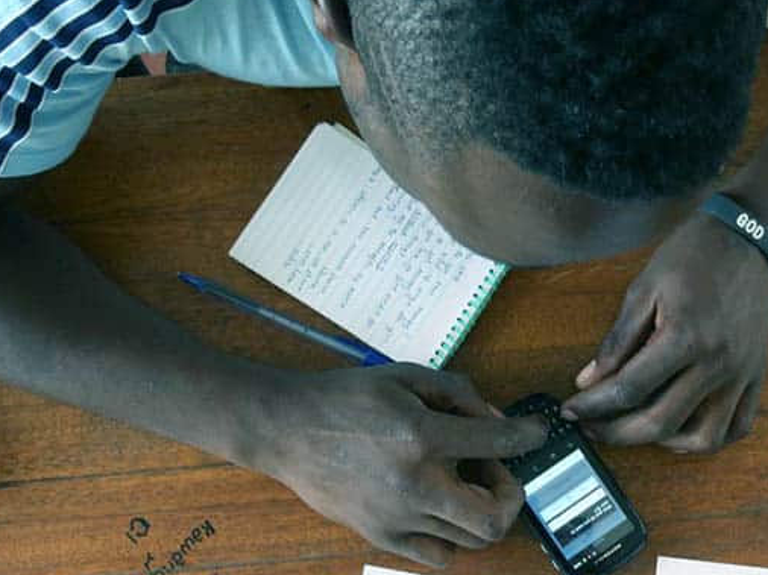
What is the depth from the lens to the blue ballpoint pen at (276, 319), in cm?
87.5
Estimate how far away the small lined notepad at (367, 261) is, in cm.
88.6
